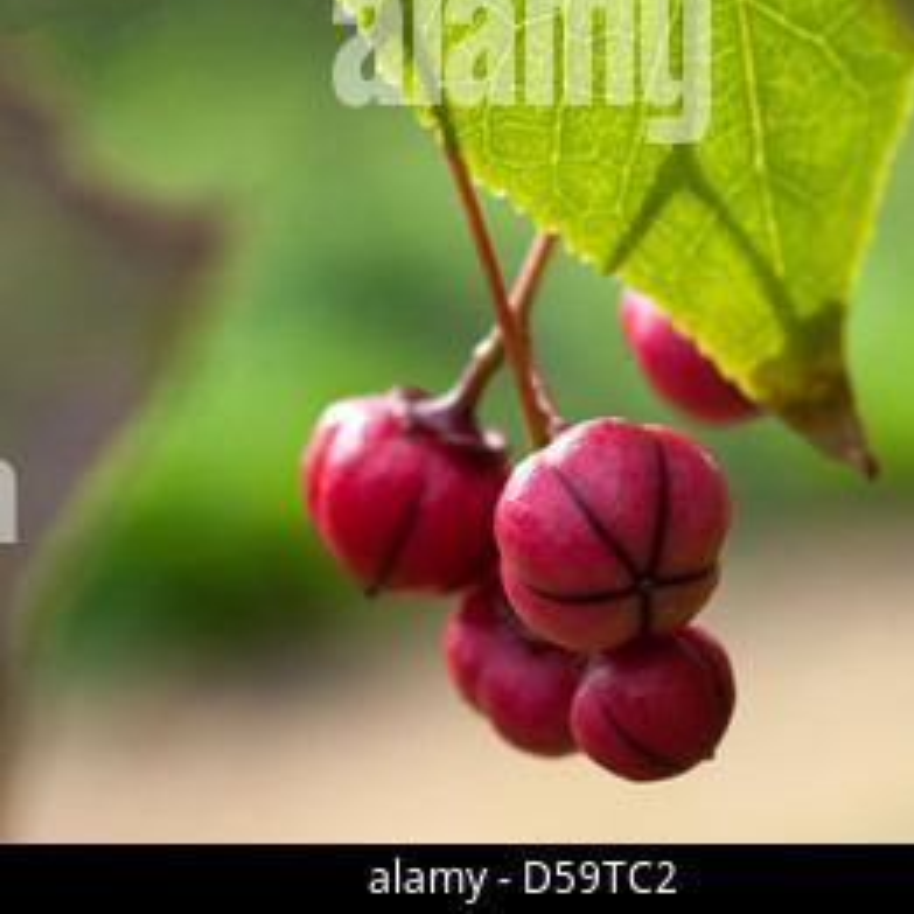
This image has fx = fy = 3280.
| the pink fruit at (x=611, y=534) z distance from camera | 6.4 inches |
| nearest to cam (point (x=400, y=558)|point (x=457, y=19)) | Point (x=457, y=19) |
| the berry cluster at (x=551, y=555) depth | 6.4 inches |
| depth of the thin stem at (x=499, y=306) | 6.7 inches |
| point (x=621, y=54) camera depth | 6.2 inches |
